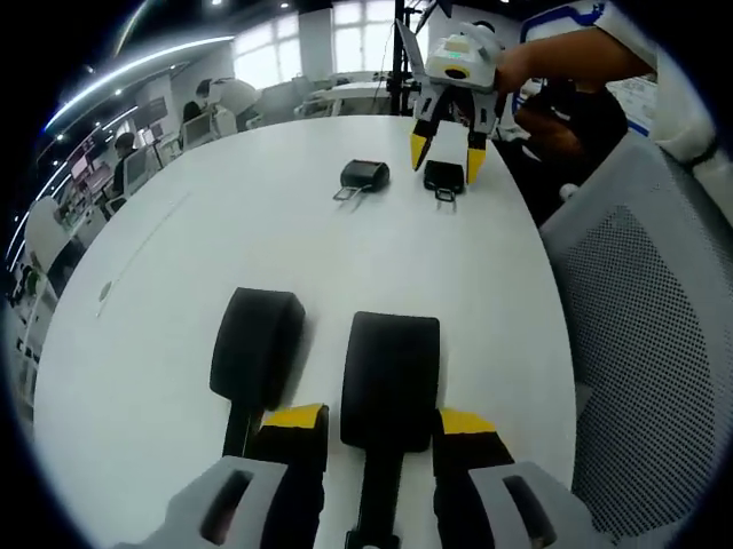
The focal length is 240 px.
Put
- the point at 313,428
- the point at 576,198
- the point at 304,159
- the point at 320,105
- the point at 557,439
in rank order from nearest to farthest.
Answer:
the point at 313,428 < the point at 557,439 < the point at 576,198 < the point at 304,159 < the point at 320,105

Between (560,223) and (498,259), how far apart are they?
10.3 centimetres

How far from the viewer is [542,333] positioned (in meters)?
0.16

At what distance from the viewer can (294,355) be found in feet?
0.50

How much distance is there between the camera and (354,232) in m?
0.22

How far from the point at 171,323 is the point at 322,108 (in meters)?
2.49

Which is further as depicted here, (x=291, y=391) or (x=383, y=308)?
(x=383, y=308)

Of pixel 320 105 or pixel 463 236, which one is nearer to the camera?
pixel 463 236

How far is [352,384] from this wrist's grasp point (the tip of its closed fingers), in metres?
0.02

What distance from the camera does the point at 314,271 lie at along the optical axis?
0.19 m

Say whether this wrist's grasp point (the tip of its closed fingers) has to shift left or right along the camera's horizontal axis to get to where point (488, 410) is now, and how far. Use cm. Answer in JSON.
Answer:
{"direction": "right", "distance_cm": 6.6}

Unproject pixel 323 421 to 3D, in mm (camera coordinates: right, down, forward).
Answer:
(-25, 61, 100)

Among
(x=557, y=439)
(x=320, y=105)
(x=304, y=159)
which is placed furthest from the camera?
(x=320, y=105)

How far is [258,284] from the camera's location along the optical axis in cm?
18.8

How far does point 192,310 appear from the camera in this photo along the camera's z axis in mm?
172

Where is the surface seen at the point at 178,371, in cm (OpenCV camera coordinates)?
(-15.9, 6.4, 13.8)

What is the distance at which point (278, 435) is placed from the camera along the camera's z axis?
0.248 feet

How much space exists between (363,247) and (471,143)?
0.601 feet

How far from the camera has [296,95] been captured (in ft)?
6.41

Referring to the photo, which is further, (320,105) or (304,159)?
(320,105)

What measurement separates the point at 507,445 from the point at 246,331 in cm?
17.9

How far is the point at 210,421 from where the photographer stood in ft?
0.39

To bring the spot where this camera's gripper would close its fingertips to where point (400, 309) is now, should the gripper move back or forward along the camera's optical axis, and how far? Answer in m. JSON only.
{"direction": "forward", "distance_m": 0.057}

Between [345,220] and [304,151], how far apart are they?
23.9cm

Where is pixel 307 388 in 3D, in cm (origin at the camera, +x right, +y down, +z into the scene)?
(-4.3, 6.0, 13.8)

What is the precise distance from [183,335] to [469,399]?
0.23 meters

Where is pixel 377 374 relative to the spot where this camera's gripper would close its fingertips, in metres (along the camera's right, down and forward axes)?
(-0.003, -0.015, 0.007)
